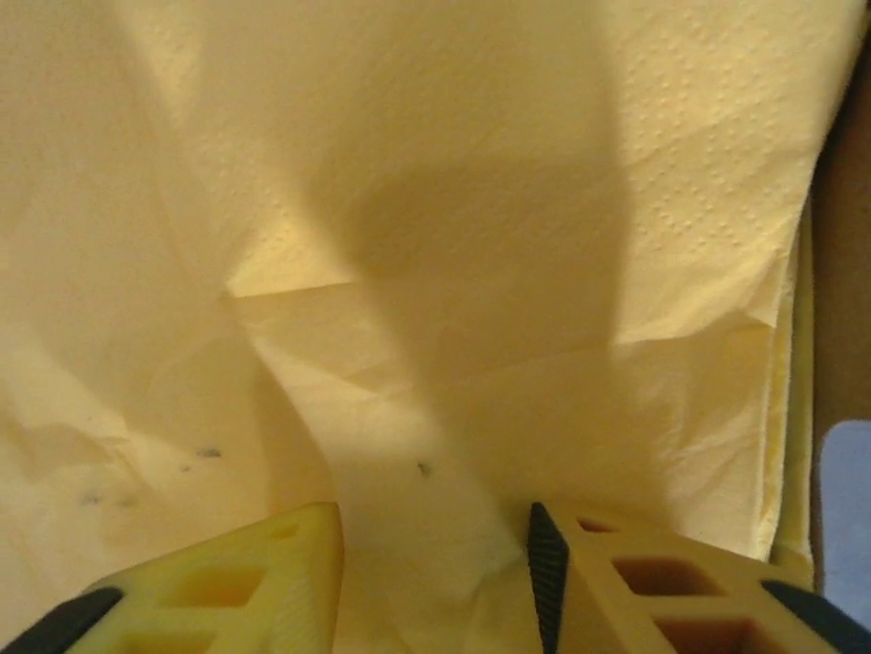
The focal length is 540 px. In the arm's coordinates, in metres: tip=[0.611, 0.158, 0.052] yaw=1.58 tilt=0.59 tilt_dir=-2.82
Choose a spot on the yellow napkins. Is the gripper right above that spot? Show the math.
Yellow napkins: at (449, 205)
Going straight down, the gripper lands at: (437, 530)
Error right in the picture ≈ 0.007 m
Error up in the picture ≈ 0.049 m
Picture right, in the arm's axes = (cos(yaw), sin(yaw)) = (cos(1.58), sin(1.58)) = (-0.009, 1.000)
Picture up, in the arm's axes = (-sin(yaw), cos(yaw)) = (-1.000, -0.009)
Move = error right * picture right + error up * picture up = 0.007 * (-0.009, 1.000) + 0.049 * (-1.000, -0.009) = (-0.049, 0.007) m
Target = tip + move = (0.611, 0.158) + (-0.049, 0.007) = (0.562, 0.165) m
Distance to move = sqrt((-0.049)^2 + 0.007^2) = 0.049 m
Lined up (within 0.02 m)? 0.049 >= 0.02, so no
